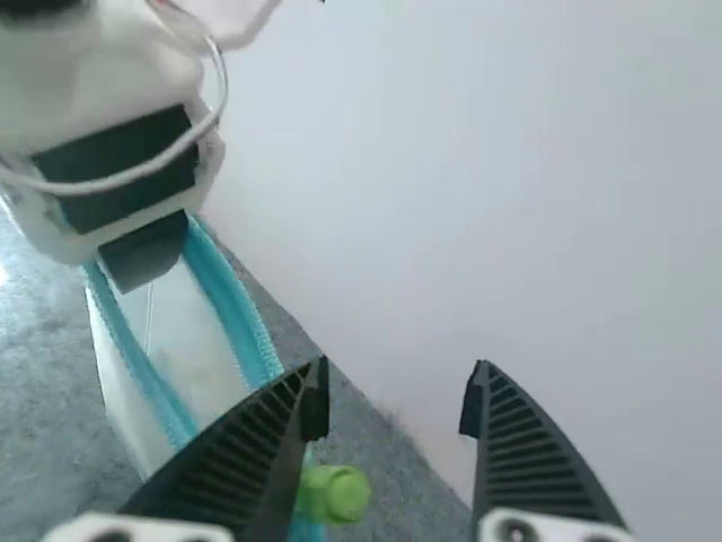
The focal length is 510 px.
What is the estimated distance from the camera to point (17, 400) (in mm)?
310

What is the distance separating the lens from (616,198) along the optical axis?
0.381 metres

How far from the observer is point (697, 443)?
1.238 feet

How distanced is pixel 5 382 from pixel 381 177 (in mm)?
322

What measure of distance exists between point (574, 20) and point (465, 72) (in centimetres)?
8.8

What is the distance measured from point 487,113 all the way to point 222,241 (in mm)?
314

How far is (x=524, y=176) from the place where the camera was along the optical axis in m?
0.410

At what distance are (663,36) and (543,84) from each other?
3.28 inches

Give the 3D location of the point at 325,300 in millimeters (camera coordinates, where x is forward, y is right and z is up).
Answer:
(504, -47, -29)

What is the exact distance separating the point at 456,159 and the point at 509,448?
1.223 ft

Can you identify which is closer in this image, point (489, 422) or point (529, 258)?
point (489, 422)

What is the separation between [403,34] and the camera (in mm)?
442

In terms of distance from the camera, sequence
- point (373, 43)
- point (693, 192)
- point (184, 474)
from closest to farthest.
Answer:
1. point (184, 474)
2. point (693, 192)
3. point (373, 43)

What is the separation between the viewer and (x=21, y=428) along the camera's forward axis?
11.78 inches

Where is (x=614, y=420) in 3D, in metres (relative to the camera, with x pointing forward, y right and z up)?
(0.403, 0.191, -0.117)

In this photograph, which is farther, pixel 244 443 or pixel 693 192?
pixel 693 192

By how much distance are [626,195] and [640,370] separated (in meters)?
0.133

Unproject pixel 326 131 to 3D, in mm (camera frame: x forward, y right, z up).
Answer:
(490, -44, 135)

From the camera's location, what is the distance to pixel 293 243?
0.520 metres

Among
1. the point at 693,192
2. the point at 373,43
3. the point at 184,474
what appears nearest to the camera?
the point at 184,474

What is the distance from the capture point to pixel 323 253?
0.505 m

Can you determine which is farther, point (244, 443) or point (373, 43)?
point (373, 43)

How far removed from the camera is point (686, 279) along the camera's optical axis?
366 millimetres
